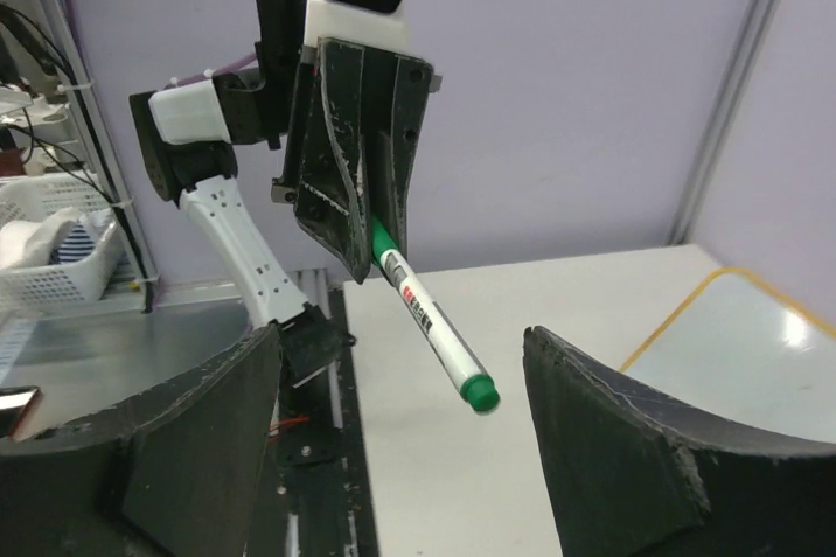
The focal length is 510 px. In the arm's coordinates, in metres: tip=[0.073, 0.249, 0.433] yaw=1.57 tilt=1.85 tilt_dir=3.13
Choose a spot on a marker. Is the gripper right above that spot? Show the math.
Marker: pixel (472, 381)
Where the gripper would land: below the picture
Gap right in the picture ≈ 0.021 m
Gap up in the picture ≈ -0.010 m (measured parallel to the ground, though from here the point appears above the landing spot)
Picture right, in the arm's axes = (cos(yaw), sin(yaw)) = (cos(1.57), sin(1.57)) = (0.001, 1.000)
Picture up, in the arm's axes = (-sin(yaw), cos(yaw)) = (-1.000, 0.001)
Move = gap right × picture right + gap up × picture up = 0.021 × (0.001, 1.000) + (-0.010) × (-1.000, 0.001) = (0.010, 0.021) m
Target = tip + move = (0.073, 0.249) + (0.010, 0.021) = (0.083, 0.270) m
Length of the move = √(0.010² + 0.021²) = 0.023 m
Lined up (within 0.02 m)? 0.023 ≥ 0.02, so no
